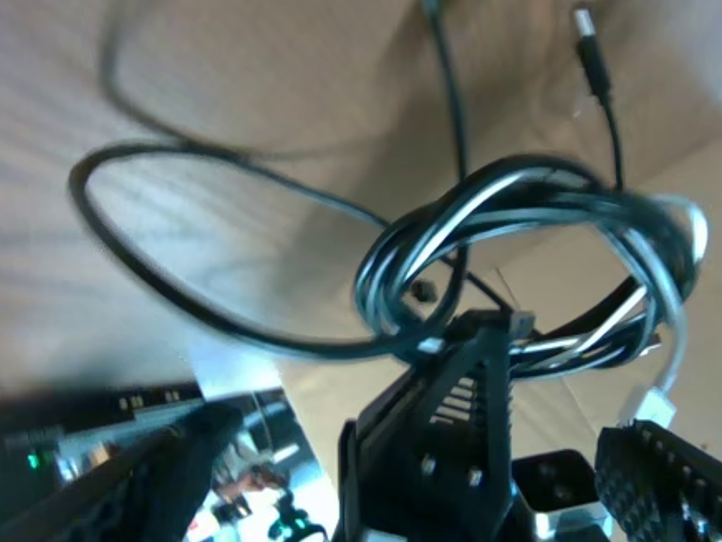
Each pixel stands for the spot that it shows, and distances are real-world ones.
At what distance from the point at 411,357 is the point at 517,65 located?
159mm

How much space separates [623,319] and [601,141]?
326 mm

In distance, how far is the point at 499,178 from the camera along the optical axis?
0.470 feet

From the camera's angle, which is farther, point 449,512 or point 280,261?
point 280,261

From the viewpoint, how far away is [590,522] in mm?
238

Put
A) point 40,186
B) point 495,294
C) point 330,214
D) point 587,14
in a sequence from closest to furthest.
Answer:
point 40,186, point 587,14, point 330,214, point 495,294

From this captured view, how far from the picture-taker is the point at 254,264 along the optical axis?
0.35 metres

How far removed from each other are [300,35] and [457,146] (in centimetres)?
16.4

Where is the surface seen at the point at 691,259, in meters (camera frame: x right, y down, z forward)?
(0.102, -0.004, 0.157)

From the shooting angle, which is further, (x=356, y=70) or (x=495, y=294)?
(x=495, y=294)

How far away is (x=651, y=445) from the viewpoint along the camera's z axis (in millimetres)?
80

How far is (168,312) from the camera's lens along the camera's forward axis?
13.99 inches

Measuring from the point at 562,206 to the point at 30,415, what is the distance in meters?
0.40

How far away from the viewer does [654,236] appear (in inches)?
5.94

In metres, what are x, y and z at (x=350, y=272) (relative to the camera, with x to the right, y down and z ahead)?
(-0.008, 0.001, 0.470)

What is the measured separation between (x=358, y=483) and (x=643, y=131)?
46.1 centimetres

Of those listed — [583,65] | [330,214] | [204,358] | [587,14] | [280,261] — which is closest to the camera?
[587,14]

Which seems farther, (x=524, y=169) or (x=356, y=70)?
(x=356, y=70)

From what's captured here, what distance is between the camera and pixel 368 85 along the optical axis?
0.23m

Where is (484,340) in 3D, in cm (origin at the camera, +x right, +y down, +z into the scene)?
(5.0, 2.8, 21.2)

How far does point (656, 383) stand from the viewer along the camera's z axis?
0.74 metres

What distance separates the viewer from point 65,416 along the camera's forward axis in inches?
16.45

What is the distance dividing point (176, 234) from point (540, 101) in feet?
0.74
